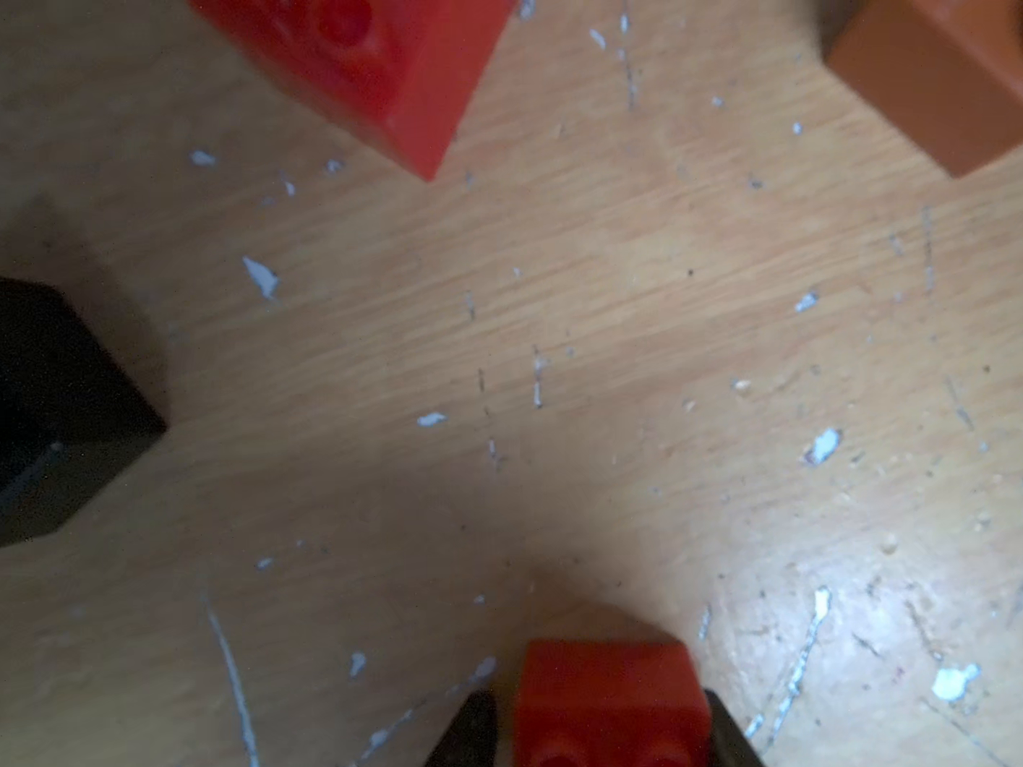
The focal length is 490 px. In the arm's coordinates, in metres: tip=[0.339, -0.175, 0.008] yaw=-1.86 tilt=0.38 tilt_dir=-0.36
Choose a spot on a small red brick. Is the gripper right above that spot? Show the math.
Small red brick: pixel (611, 757)
Going straight down, the gripper lands at: (583, 714)
Offset right in the picture ≈ 0.003 m
Offset up in the picture ≈ 0.006 m (measured in the arm's xy plane; from this camera angle, the point appears below the landing spot)
Picture right, in the arm's axes = (cos(yaw), sin(yaw)) = (cos(-1.86), sin(-1.86)) = (-0.285, -0.958)
Picture up, in the arm's axes = (-sin(yaw), cos(yaw)) = (0.958, -0.285)
Move = offset right · picture right + offset up · picture up = 0.003 · (-0.285, -0.958) + 0.006 · (0.958, -0.285) = (0.005, -0.005) m
Goal = tip + move = (0.339, -0.175) + (0.005, -0.005) = (0.344, -0.180) m
Length of the move = √(0.005² + (-0.005)²) = 0.007 m
Lined up (within 0.02 m)? 0.007 < 0.02, so yes
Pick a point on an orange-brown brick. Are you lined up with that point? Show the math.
Orange-brown brick: pixel (961, 82)
Going straight down, the gripper lands at: (583, 714)
Offset right in the picture ≈ 0.055 m
Offset up in the picture ≈ 0.102 m
Picture right, in the arm's axes = (cos(yaw), sin(yaw)) = (cos(-1.86), sin(-1.86)) = (-0.285, -0.958)
Picture up, in the arm's axes = (-sin(yaw), cos(yaw)) = (0.958, -0.285)
Move = offset right · picture right + offset up · picture up = 0.055 · (-0.285, -0.958) + 0.102 · (0.958, -0.285) = (0.082, -0.082) m
Goal = tip + move = (0.339, -0.175) + (0.082, -0.082) = (0.421, -0.257) m
Length of the move = √(0.082² + (-0.082)²) = 0.116 m
Lined up (within 0.02 m)? 0.116 ≥ 0.02, so no
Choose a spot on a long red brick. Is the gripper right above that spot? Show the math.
Long red brick: pixel (368, 60)
Going straight down, the gripper lands at: (583, 714)
Offset right in the picture ≈ -0.029 m
Offset up in the picture ≈ 0.100 m
Picture right, in the arm's axes = (cos(yaw), sin(yaw)) = (cos(-1.86), sin(-1.86)) = (-0.285, -0.958)
Picture up, in the arm's axes = (-sin(yaw), cos(yaw)) = (0.958, -0.285)
Move = offset right · picture right + offset up · picture up = -0.029 · (-0.285, -0.958) + 0.100 · (0.958, -0.285) = (0.104, -0.001) m
Goal = tip + move = (0.339, -0.175) + (0.104, -0.001) = (0.443, -0.176) m
Length of the move = √(0.104² + (-0.001)²) = 0.104 m
Lined up (within 0.02 m)? 0.104 ≥ 0.02, so no
